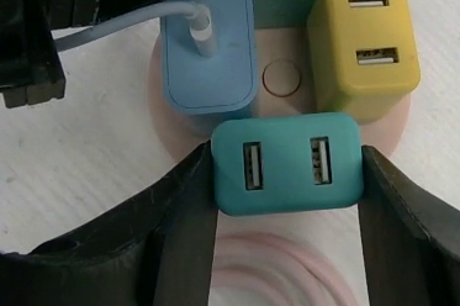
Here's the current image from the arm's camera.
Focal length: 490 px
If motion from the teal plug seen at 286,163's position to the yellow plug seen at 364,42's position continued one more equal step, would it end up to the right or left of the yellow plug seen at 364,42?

right

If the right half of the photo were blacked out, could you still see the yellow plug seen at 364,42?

no

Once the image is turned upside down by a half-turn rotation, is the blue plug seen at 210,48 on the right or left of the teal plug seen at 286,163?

right

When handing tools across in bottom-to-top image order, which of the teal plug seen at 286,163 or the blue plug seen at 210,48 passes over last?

the blue plug

